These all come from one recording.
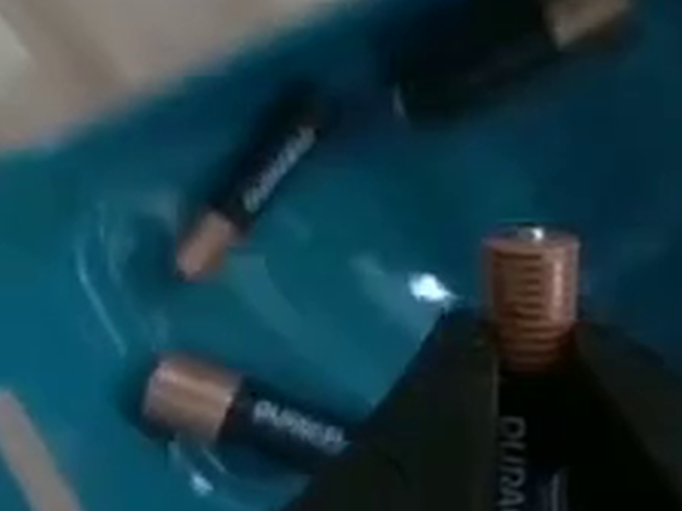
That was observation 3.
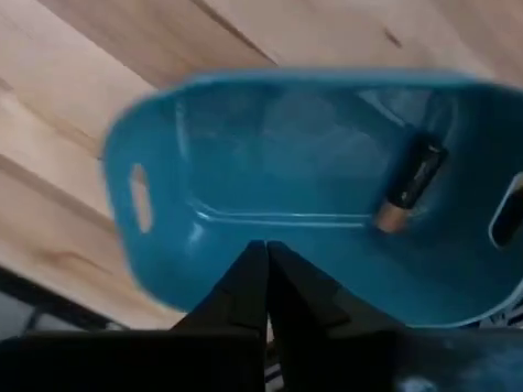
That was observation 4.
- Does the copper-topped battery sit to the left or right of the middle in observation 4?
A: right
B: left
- A
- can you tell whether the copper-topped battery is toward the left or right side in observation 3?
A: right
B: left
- A
